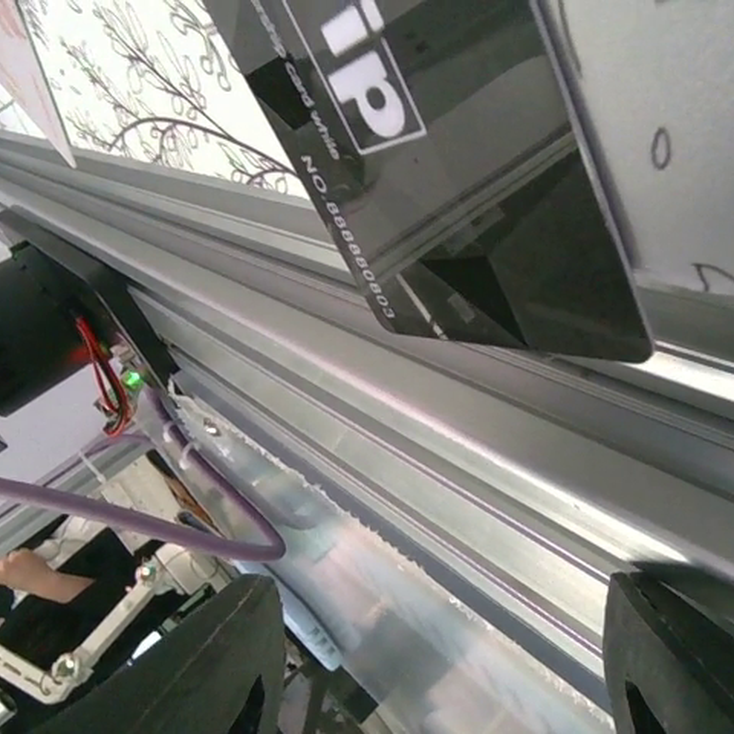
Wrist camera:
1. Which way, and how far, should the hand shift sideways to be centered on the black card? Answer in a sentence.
To be in line with the black card, the fingertips should slide 5 millimeters to the left.
